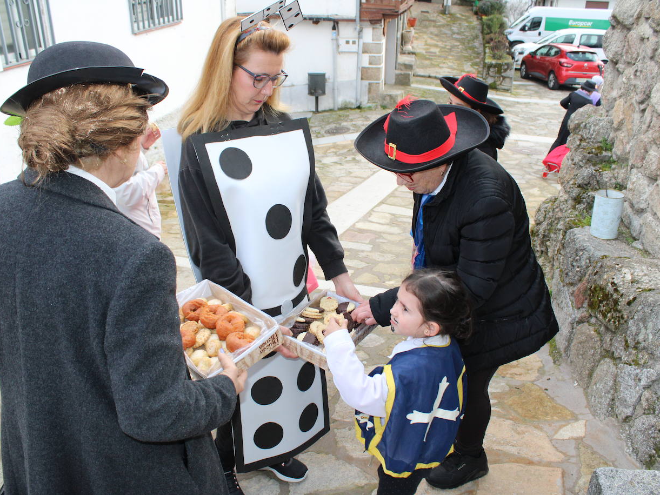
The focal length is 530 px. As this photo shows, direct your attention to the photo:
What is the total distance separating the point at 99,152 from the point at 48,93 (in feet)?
0.60

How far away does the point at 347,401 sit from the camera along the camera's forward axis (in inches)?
76.3

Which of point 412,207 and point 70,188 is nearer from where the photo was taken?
point 70,188

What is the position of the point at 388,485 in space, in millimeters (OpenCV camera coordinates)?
(237, 969, 2177)

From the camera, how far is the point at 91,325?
3.95 ft

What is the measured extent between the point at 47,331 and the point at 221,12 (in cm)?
1094

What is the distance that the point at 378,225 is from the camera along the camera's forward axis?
6513 millimetres

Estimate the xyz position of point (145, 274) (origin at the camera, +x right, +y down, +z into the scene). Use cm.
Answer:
(-41, 6, 118)

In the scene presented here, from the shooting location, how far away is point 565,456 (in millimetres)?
2940

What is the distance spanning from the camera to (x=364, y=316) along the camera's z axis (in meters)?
2.30

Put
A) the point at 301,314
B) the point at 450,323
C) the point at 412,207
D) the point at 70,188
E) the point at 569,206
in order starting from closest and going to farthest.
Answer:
the point at 70,188
the point at 450,323
the point at 301,314
the point at 569,206
the point at 412,207

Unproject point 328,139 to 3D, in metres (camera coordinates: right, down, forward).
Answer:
(-0.02, -2.23, 10.99)

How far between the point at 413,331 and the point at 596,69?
1783 cm

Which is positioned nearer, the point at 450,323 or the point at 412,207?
the point at 450,323

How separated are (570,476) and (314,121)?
1074cm

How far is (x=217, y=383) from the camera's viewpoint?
58.4 inches

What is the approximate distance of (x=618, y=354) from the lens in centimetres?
307

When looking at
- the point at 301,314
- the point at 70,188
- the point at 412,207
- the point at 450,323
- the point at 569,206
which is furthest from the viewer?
the point at 412,207

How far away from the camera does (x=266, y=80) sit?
225 cm

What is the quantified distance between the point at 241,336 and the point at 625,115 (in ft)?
10.9

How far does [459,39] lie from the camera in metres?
23.6

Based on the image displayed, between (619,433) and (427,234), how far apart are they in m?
1.81
